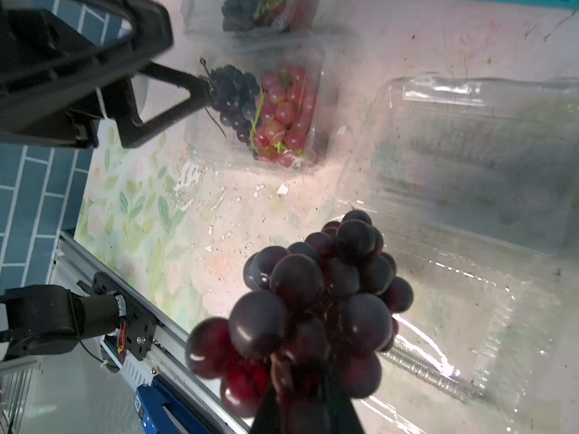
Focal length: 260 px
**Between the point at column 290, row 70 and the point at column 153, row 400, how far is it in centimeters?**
It's about 42.1 cm.

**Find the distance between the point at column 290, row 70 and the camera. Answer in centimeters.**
Around 26.4 cm.

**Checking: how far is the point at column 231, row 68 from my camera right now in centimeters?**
Around 29.1 cm.

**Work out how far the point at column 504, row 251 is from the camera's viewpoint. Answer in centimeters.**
I'd estimate 21.0 cm.

